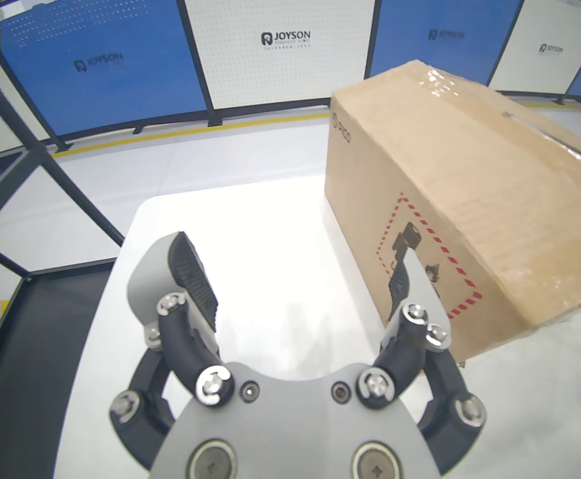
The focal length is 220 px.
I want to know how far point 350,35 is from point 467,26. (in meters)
1.17

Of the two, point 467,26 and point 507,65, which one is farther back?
point 507,65

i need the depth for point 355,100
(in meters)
0.23

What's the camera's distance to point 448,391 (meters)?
0.07

